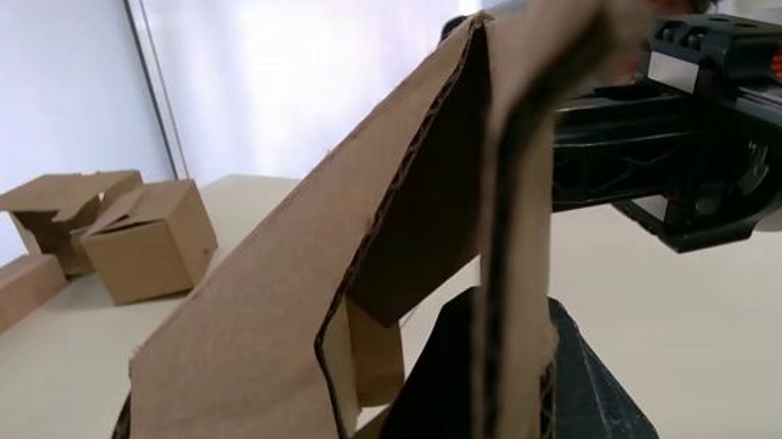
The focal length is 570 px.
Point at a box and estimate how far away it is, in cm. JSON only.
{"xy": [150, 245], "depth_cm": 49.1}
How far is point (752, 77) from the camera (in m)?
0.139
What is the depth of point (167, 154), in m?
1.037
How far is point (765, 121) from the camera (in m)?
0.132
